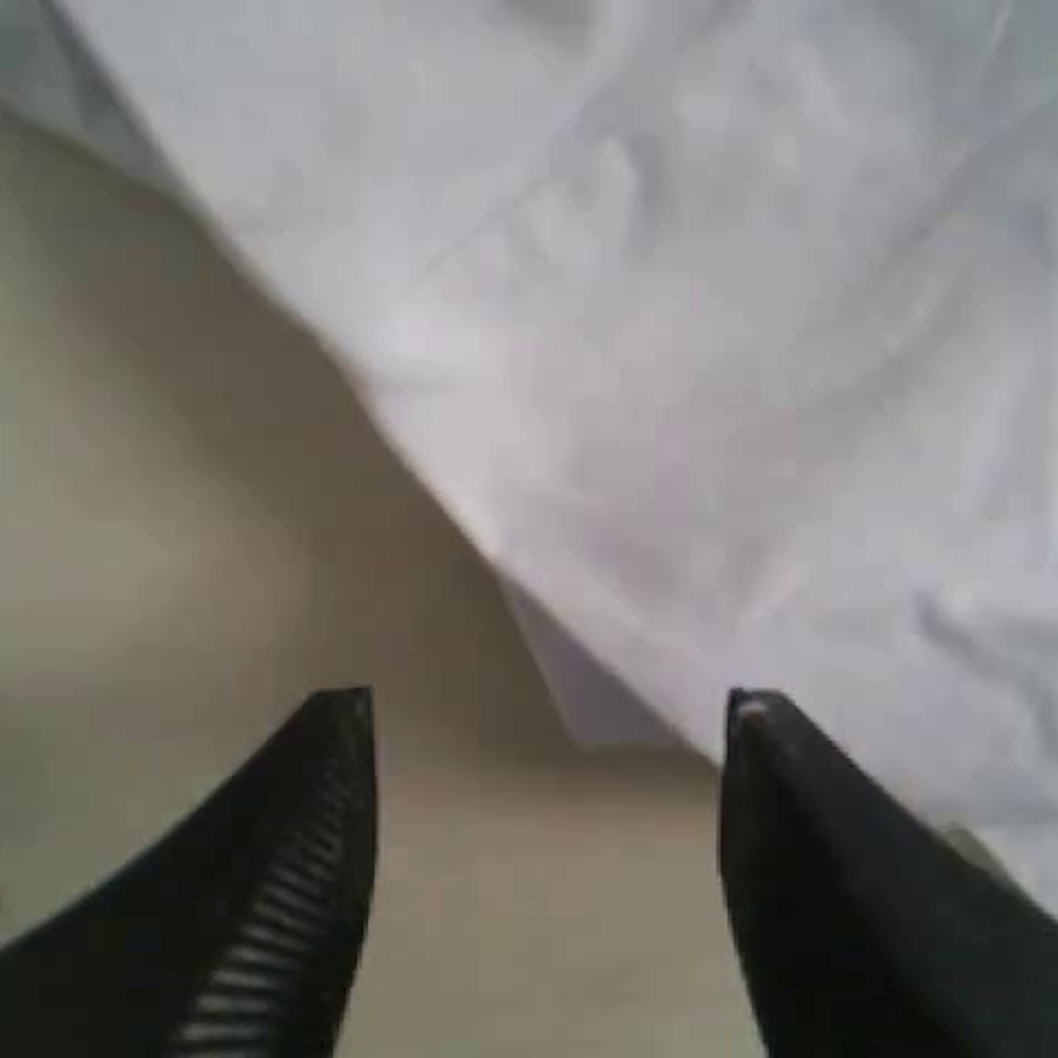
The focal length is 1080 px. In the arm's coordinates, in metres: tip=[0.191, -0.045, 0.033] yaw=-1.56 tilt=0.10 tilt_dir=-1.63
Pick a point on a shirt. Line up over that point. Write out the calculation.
Shirt: at (770, 353)
Spot straight below the gripper: (527, 592)
Gap right in the image ≈ 0.035 m
Gap up in the image ≈ 0.035 m
Image right, in the arm's axes = (cos(yaw), sin(yaw)) = (cos(-1.56), sin(-1.56)) = (0.011, -1.000)
Image up, in the arm's axes = (-sin(yaw), cos(yaw)) = (1.000, 0.011)
Move = gap right · image right + gap up · image up = 0.035 · (0.011, -1.000) + 0.035 · (1.000, 0.011) = (0.035, -0.035) m
New position = tip + move = (0.191, -0.045) + (0.035, -0.035) = (0.226, -0.080) m
Length of the move = √(0.035² + (-0.035)²) = 0.049 m
Lined up before the move (within 0.02 m)? 0.049 ≥ 0.02, so no
